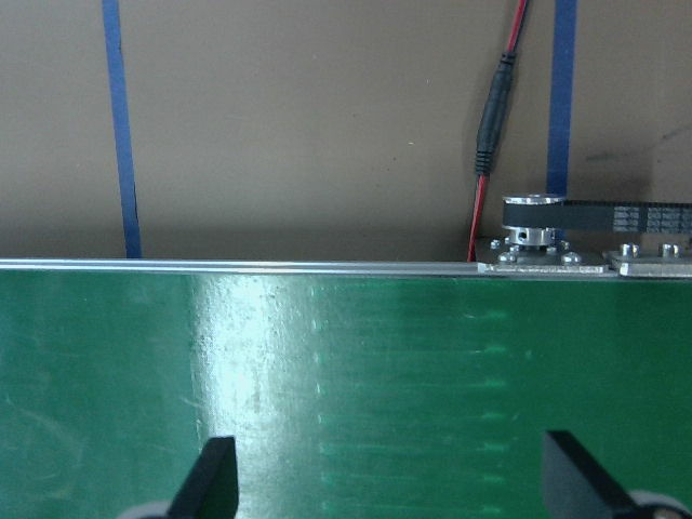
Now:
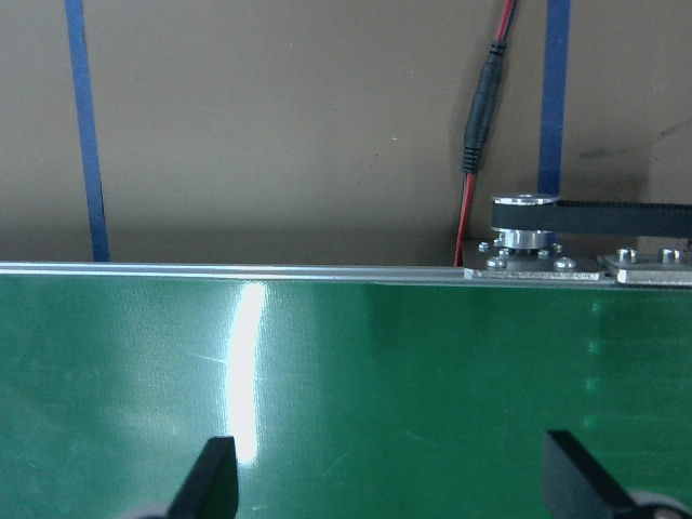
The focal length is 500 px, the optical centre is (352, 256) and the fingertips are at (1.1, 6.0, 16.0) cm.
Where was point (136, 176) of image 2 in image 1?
[168, 180]
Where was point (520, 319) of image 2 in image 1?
[529, 310]
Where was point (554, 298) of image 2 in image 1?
[561, 291]
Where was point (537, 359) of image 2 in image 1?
[545, 349]
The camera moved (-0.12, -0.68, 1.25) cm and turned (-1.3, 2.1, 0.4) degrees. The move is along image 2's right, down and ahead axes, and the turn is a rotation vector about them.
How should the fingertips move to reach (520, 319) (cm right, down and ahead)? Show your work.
In image 1: (529, 310)
Lens distortion: small
With the camera's turn undone = (529, 310) rotated by (1.3, -2.1, -0.4) degrees = (509, 297)
Disparity in y = 297 − 319 = -22 px
Pixels from centre = 297 − 256 = 41 px
Depth = (focal length × move down − pixels from centre × move ahead) / disparity = (500 × (-0.68) − 41 × 1.25) / (-22) = (-340 − 51.25) / (-22) = -391.25 / (-22) = 17.8 cm
Right of the camera = (x − centre x) × depth / focal length = (520 − 352) × 17.8 / 500 = 6.0 cm
Down from the camera = (y − centre y) × depth / focal length = (319 − 256) × 17.8 / 500 = 2.2 cm
Offset = (right, down, depth) − fingertips = (6.0, 2.2, 17.8) − (1.1, 6.0, 16.0) = (4.9, -3.8, 1.8) cm
Between the fingers? no
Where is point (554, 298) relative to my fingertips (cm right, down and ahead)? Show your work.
In image 1: (561, 291)
Lens distortion: small
With the camera's turn undone = (561, 291) rotated by (1.3, -2.1, -0.4) degrees = (540, 278)
Disparity in y = 278 − 298 = -20 px
Pixels from centre = 278 − 256 = 22 px
Depth = (focal length × move down − pixels from centre × move ahead) / disparity = (500 × (-0.68) − 22 × 1.25) / (-20) = (-340 − 27.5) / (-20) = -367.5 / (-20) = 18.4 cm
Right of the camera = (x − centre x) × depth / focal length = (554 − 352) × 18.4 / 500 = 7.4 cm
Down from the camera = (y − centre y) × depth / focal length = (298 − 256) × 18.4 / 500 = 1.5 cm
Offset = (right, down, depth) − fingertips = (7.4, 1.5, 18.4) − (1.1, 6.0, 16.0) = (6.3, -4.5, 2.4) cm
Between the fingers? no
